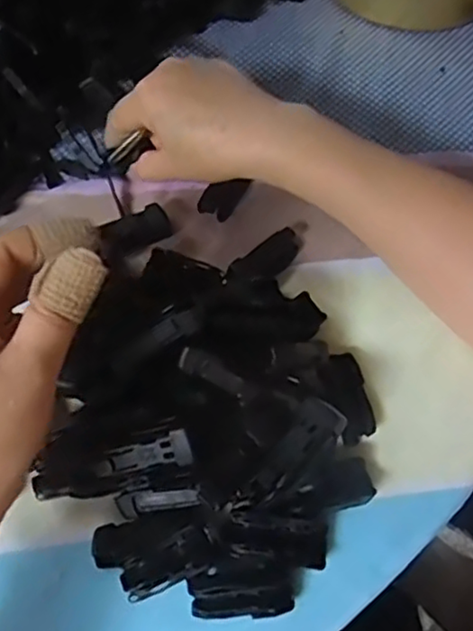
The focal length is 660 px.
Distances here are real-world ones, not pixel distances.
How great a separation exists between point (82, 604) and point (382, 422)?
0.171 m

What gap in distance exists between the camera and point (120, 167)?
42.2 cm

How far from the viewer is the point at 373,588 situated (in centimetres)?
31.9

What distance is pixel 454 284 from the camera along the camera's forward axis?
0.346 metres

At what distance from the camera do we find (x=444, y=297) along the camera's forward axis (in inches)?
14.05

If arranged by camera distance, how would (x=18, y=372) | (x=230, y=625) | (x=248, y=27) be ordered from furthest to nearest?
(x=248, y=27) → (x=230, y=625) → (x=18, y=372)

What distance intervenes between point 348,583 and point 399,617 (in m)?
0.341

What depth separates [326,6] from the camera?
0.534 metres

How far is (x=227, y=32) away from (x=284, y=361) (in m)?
0.322

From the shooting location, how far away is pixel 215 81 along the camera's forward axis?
0.358 meters

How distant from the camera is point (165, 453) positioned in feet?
0.997

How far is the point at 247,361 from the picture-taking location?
313 millimetres

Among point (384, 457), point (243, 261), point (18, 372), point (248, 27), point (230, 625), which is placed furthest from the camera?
point (248, 27)

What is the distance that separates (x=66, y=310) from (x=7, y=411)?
4.2cm

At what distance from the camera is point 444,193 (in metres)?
0.334

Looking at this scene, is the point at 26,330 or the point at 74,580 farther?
the point at 74,580

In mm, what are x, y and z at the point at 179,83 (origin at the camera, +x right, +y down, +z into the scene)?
(-32, -130, 358)

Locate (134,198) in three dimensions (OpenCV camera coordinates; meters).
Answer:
(-0.067, -0.076, 0.426)

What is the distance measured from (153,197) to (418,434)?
0.714 ft

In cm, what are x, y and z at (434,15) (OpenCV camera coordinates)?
(17.1, -25.8, 54.1)

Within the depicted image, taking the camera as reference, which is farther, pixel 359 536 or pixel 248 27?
pixel 248 27

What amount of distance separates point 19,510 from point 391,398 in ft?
0.647
